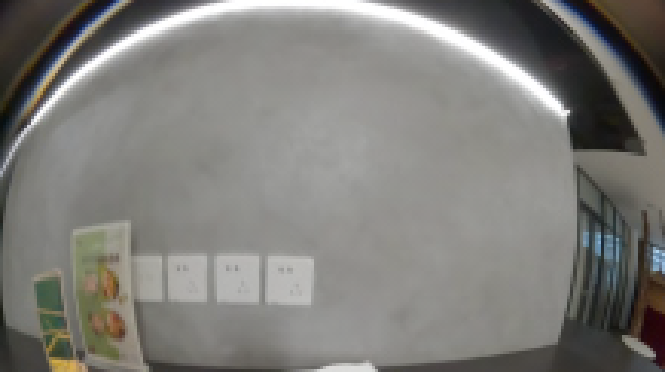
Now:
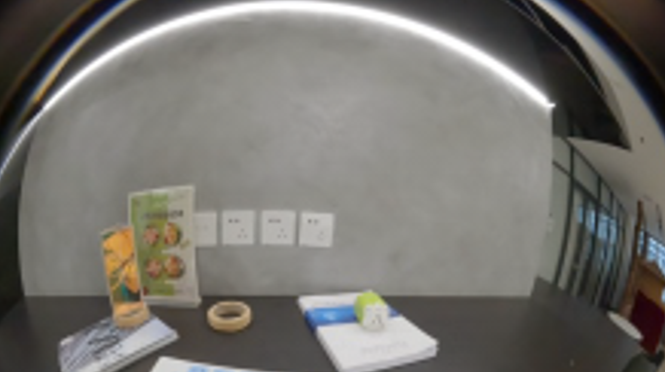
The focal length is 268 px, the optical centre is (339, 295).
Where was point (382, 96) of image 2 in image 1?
[377, 98]
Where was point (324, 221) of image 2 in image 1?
[300, 269]
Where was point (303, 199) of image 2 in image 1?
[272, 240]
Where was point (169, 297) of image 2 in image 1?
[114, 361]
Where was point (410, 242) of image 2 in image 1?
[420, 294]
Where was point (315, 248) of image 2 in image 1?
[290, 306]
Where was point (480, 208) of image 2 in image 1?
[505, 243]
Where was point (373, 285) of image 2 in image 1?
[370, 353]
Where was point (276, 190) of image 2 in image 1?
[234, 227]
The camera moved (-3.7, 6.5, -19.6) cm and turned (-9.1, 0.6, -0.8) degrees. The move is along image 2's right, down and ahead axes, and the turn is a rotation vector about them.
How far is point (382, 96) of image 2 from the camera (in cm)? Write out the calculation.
Same point in image 1: (377, 98)
Lens distortion: too large to triangulate
Estimated depth: about 57.3 cm
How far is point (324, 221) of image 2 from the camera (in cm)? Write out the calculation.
Same point in image 1: (300, 269)
Lens distortion: small
With the camera's turn undone = (300, 269) rotated by (9.1, -0.6, 0.8) degrees = (297, 224)
Parallax in x = 297 - 324 = -27 px
Pixels from centre = 297 - 339 = -42 px
Depth = (focal length * move right - pixels from centre * move ahead) / parallax = (268 * (-3.7) - (-42) * (-19.6)) / (-27) = (-991.6 - 823.2) / (-27) = -1814.8 / (-27) = 67.2 cm
